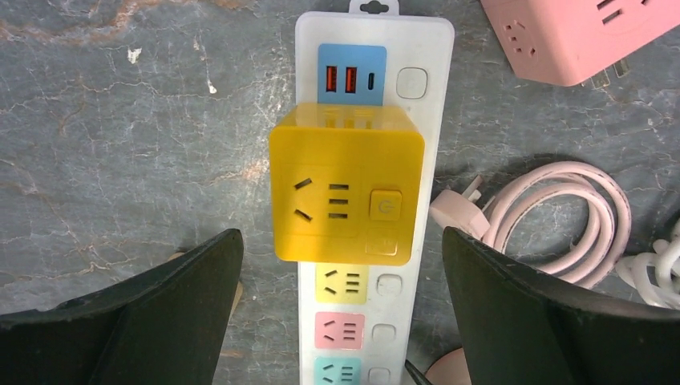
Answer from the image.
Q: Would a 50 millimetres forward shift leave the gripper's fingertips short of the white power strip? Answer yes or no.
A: yes
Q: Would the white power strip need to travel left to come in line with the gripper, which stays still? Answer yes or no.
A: yes
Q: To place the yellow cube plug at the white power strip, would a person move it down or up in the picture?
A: up
